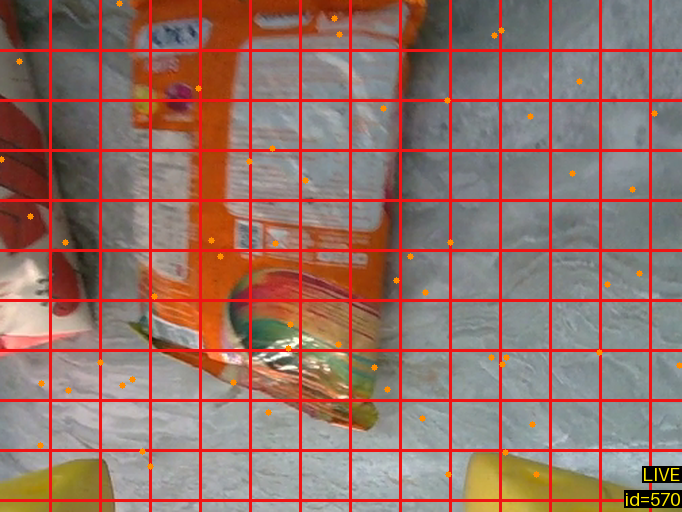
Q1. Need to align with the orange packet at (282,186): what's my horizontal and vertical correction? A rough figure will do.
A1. Left by 0 cm / up by 2 cm

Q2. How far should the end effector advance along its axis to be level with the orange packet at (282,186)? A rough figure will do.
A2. 11 cm

